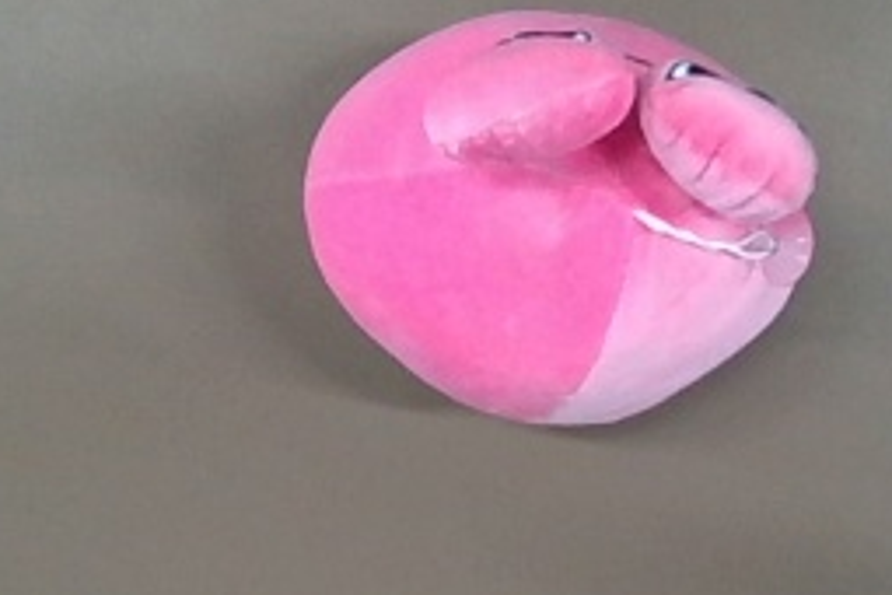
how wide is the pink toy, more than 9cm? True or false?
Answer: true
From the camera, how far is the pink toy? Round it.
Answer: approximately 43cm
